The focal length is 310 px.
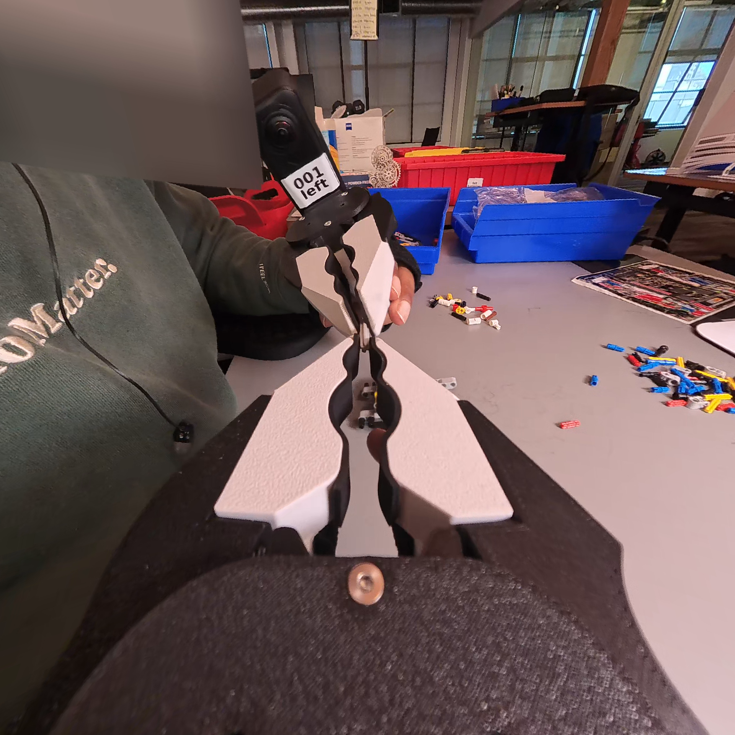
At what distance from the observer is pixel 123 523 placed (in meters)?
0.179

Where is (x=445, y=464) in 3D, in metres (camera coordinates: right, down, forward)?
(0.019, 0.023, 0.074)

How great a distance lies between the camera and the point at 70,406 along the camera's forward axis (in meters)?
0.157

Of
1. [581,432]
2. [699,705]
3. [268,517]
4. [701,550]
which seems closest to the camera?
[268,517]

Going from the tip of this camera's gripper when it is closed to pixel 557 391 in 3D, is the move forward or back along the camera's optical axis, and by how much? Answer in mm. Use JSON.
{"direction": "forward", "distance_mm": 144}

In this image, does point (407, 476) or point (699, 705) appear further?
point (699, 705)

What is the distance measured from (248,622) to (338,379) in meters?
0.068

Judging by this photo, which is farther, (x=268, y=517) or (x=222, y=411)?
(x=222, y=411)

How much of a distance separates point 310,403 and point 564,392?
0.946ft

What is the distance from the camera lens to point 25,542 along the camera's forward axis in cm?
14.0

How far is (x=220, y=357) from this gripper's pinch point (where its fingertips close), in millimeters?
279

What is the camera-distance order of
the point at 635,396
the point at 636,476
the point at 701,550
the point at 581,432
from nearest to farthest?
the point at 701,550
the point at 636,476
the point at 581,432
the point at 635,396

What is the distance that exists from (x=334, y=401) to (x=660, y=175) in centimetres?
240.8

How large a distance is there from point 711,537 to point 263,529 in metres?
0.270

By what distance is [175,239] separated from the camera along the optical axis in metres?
0.285

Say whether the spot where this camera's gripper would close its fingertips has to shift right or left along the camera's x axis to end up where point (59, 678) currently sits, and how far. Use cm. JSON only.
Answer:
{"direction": "left", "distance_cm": 4.4}

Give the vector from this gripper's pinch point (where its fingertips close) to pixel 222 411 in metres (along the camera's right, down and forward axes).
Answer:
(-0.125, 0.052, 0.115)

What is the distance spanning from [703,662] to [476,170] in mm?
910

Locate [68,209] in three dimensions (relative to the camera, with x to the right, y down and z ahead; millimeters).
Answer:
(-181, -96, 186)

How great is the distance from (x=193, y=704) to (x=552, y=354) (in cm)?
38.4

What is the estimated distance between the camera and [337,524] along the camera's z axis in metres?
0.199

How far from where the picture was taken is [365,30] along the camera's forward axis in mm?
2582

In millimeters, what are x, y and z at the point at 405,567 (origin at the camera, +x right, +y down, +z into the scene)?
(6, 33, 52)

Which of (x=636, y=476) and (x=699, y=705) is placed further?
(x=636, y=476)

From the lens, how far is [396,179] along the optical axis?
764mm

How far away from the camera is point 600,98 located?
2.480m

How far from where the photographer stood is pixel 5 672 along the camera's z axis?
0.136 meters
